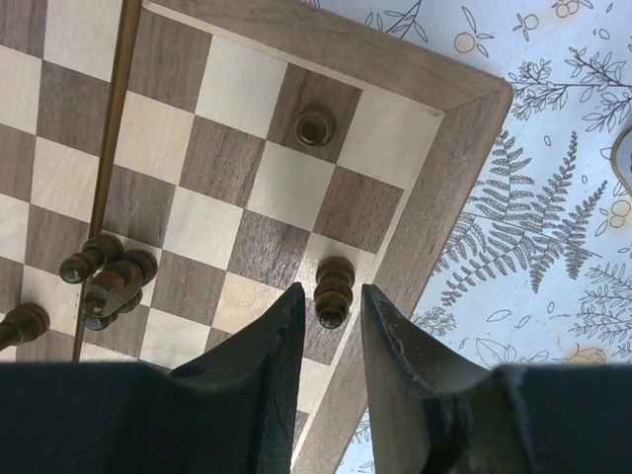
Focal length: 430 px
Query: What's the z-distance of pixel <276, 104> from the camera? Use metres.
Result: 0.168 metres
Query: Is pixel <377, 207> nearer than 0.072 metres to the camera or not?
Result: No
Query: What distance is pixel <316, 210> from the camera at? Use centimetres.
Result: 18.0 centimetres
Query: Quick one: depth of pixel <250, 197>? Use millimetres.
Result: 181 millimetres
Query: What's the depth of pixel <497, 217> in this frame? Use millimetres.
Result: 199 millimetres
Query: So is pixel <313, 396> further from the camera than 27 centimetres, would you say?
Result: No
